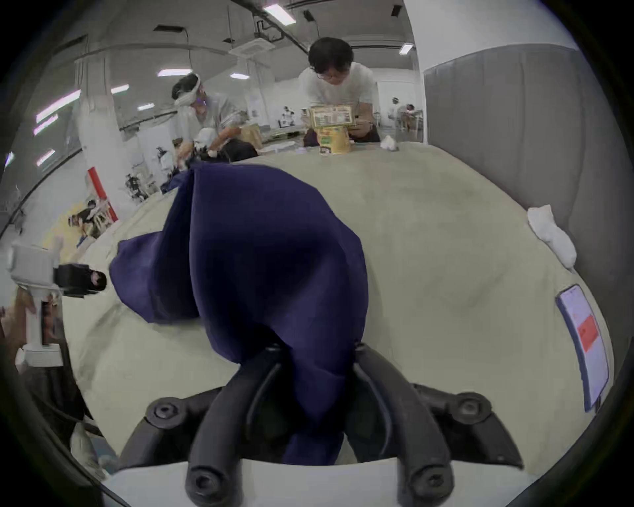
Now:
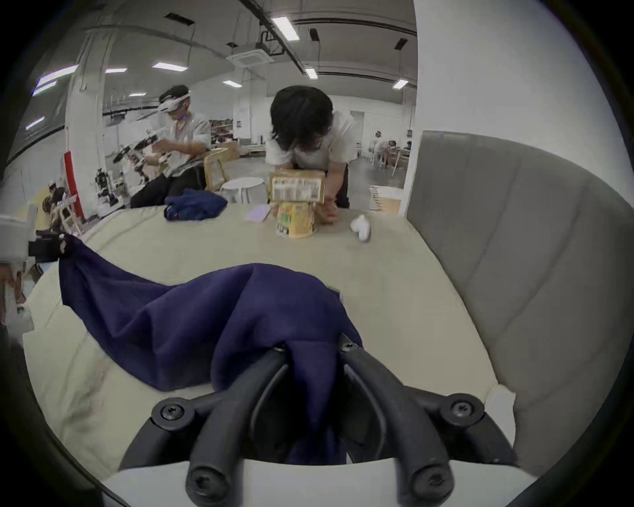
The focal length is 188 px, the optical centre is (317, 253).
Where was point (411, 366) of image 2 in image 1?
[450, 191]
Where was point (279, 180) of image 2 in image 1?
[318, 110]
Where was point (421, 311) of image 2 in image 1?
[449, 173]
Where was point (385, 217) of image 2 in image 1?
[410, 143]
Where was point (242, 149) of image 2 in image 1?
[263, 135]
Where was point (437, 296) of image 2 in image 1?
[461, 170]
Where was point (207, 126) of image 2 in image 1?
[231, 107]
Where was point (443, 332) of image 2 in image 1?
[471, 183]
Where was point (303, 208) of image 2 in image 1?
[340, 130]
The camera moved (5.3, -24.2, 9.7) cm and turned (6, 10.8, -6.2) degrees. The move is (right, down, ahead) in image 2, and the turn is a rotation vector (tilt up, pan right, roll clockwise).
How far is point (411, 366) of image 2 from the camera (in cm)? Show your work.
Match in image 1: (450, 191)
Lens distortion: too large to triangulate
Depth by eye ≈ 24.4 cm
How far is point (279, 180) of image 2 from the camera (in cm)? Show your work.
Match in image 1: (318, 110)
Lens distortion: too large to triangulate
Depth by eye ≈ 49.9 cm
